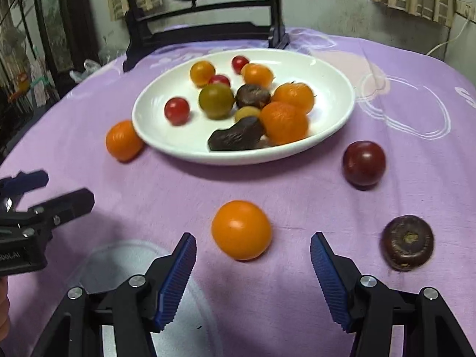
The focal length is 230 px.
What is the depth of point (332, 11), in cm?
74.2
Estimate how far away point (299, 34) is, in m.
0.44
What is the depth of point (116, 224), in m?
0.17
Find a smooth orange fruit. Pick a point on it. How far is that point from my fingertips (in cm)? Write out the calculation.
Where the fingertips would meet: at (256, 241), depth ≈ 12.9 cm
Smooth orange fruit: at (241, 229), depth ≈ 13.3 cm
Forward = object depth - fingertip depth = 13.3 - 12.9 = 0.4 cm
Right of the fingertips ≈ -0.8 cm
Down from the fingertips ≈ -0.6 cm
Distance = √(forward² + right² + down²) = √(0.4² + (-0.8)² + (-0.6)²) = 1.1 cm
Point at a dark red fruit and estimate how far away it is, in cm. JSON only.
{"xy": [363, 163], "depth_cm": 16.2}
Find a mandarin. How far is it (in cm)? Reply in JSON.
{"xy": [123, 140], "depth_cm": 20.4}
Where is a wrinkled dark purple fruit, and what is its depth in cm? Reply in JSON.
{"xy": [407, 241], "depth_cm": 12.6}
